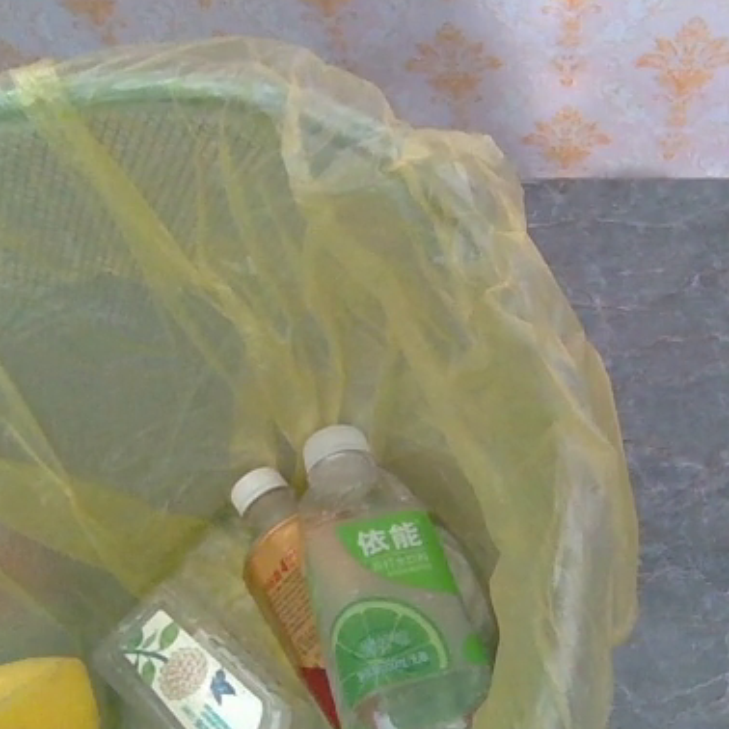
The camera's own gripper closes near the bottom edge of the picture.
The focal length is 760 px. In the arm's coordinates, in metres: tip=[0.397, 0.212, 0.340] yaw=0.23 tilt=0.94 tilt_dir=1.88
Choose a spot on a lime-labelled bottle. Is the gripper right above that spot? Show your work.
Lime-labelled bottle: at (394, 637)
Spot straight below the gripper: (495, 727)
Gap right in the picture ≈ -0.046 m
Gap up in the picture ≈ 0.043 m
Picture right, in the arm's axes = (cos(yaw), sin(yaw)) = (cos(0.23), sin(0.23)) = (0.974, 0.228)
Picture up, in the arm's axes = (-sin(yaw), cos(yaw)) = (-0.228, 0.974)
Move = gap right · picture right + gap up · picture up = -0.046 · (0.974, 0.228) + 0.043 · (-0.228, 0.974) = (-0.055, 0.031) m
Target = tip + move = (0.397, 0.212) + (-0.055, 0.031) = (0.342, 0.243) m
Length of the move = √((-0.055)² + 0.031²) = 0.063 m
Lined up (within 0.02 m)? 0.063 ≥ 0.02, so no
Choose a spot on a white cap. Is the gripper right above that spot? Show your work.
White cap: at (257, 488)
Spot straight below the gripper: (495, 727)
Gap right in the picture ≈ -0.141 m
Gap up in the picture ≈ 0.139 m
Picture right, in the arm's axes = (cos(yaw), sin(yaw)) = (cos(0.23), sin(0.23)) = (0.974, 0.228)
Picture up, in the arm's axes = (-sin(yaw), cos(yaw)) = (-0.228, 0.974)
Move = gap right · picture right + gap up · picture up = -0.141 · (0.974, 0.228) + 0.139 · (-0.228, 0.974) = (-0.169, 0.103) m
Target = tip + move = (0.397, 0.212) + (-0.169, 0.103) = (0.228, 0.315) m
Length of the move = √((-0.169)² + 0.103²) = 0.198 m
Lined up (within 0.02 m)? 0.198 ≥ 0.02, so no
